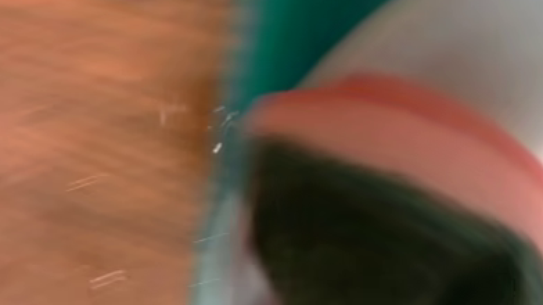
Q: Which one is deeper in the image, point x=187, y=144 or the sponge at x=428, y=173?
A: point x=187, y=144
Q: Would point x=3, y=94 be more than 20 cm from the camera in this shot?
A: no
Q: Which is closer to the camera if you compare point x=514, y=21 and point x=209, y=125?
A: point x=514, y=21
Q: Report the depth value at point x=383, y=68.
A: approximately 8.4 cm
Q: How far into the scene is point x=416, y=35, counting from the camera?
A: approximately 7.9 cm
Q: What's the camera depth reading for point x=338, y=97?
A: approximately 9.0 cm
